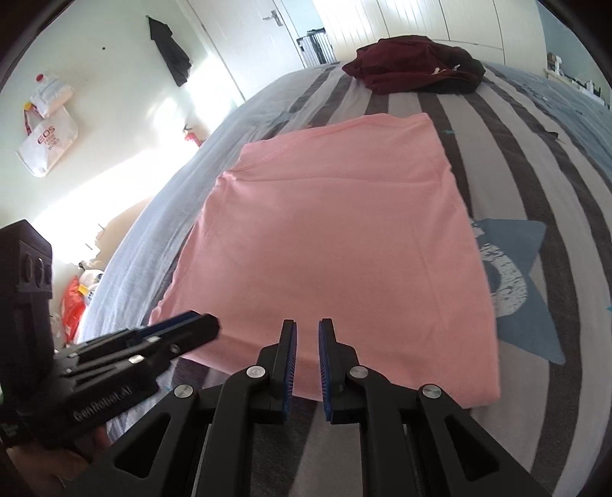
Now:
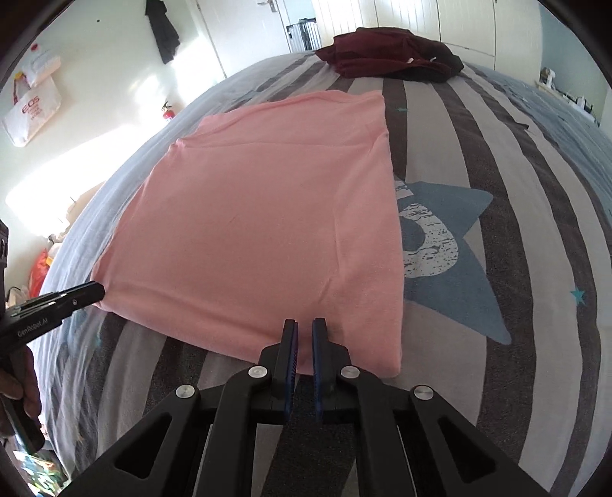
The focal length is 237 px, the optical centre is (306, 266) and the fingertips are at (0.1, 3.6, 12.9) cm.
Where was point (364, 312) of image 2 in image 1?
[468, 354]
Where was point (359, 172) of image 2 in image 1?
[437, 215]
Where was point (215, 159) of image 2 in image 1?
[274, 195]
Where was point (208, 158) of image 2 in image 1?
[266, 193]
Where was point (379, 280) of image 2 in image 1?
[476, 323]
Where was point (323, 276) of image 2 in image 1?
[424, 321]
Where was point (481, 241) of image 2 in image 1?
[542, 275]
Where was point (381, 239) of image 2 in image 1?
[472, 284]
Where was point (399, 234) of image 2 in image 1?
[484, 278]
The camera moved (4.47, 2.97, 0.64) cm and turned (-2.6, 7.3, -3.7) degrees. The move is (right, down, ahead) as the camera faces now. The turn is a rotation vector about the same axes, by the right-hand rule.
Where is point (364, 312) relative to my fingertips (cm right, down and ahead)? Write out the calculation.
Same point in image 1: (468, 354)
Lens distortion: too large to triangulate
Estimated depth ≈ 11.5 cm
Right of the camera = (x - centre x) * depth / focal length = (364 - 306) * 11.5 / 237 = 2.8 cm
Down from the camera = (y - centre y) * depth / focal length = (312 - 266) * 11.5 / 237 = 2.2 cm
From the fingertips = (right, down, depth) - fingertips = (2.8, 2.2, 11.5) - (0.1, 3.6, 12.9) = (2.7, -1.4, -1.4) cm
Between the fingers? maybe
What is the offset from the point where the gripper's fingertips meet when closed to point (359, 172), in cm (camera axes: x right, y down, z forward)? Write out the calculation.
Same point in image 1: (437, 215)
Lens distortion: too large to triangulate
Estimated depth ≈ 16.9 cm
Right of the camera ≈ 4.1 cm
Down from the camera ≈ -7.2 cm
From the fingertips = (right, down, depth) - fingertips = (4.1, -7.2, 16.9) - (0.1, 3.6, 12.9) = (4.0, -10.8, 4.0) cm
Between the fingers? no
